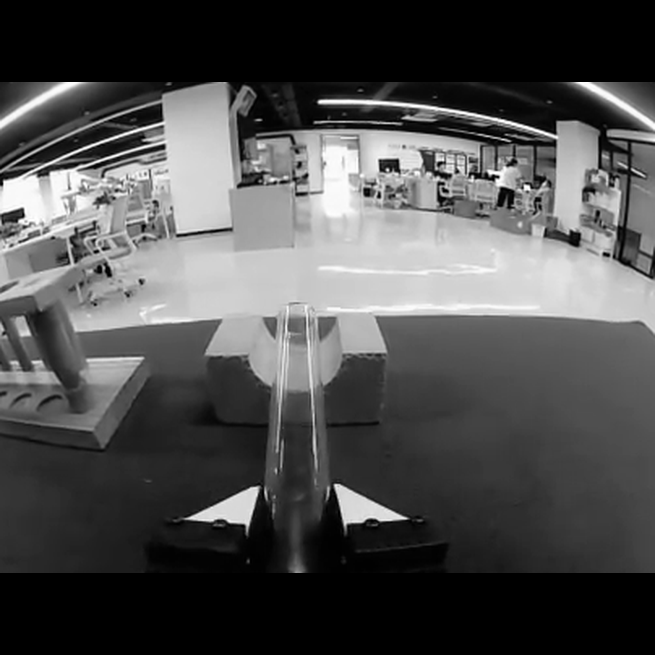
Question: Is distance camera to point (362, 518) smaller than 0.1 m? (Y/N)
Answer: Y

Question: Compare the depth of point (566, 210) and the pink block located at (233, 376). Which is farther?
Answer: Point (566, 210)

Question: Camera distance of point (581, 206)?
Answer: About 4.33 m

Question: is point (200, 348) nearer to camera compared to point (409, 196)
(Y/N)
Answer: Y

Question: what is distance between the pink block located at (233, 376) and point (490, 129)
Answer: About 7.25 m

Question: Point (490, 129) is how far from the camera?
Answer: About 5.31 m

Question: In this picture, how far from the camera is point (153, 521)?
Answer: About 0.10 m

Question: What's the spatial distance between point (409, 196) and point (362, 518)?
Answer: About 6.25 m

